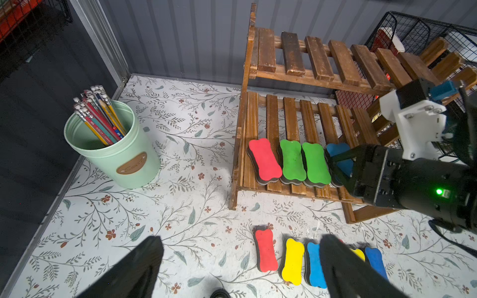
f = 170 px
forward gap from fingertips along the tool axis to the green pencil cup: 202 mm
gripper line to the yellow eraser at (295, 248), vertical (wrist cam): 239 mm down
the green pencil cup lateral displacement from the gripper axis: 202 mm left
fingertips to the green eraser at (318, 177): 209 mm
